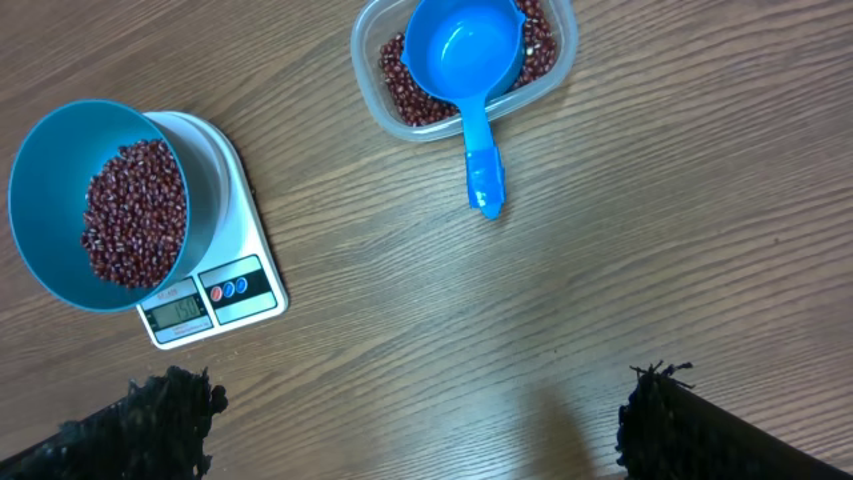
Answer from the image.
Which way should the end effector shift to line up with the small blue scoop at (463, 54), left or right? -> right
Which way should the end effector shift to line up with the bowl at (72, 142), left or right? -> left
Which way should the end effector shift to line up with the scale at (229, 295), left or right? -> left
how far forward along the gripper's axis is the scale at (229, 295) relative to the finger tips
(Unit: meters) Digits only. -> 0.282
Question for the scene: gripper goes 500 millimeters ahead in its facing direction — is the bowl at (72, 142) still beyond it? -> no
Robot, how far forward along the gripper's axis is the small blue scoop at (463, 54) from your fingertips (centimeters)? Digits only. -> 31.0
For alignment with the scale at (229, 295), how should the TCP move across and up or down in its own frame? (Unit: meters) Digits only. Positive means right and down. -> (-0.188, 0.152)
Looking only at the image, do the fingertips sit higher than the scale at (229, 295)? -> no
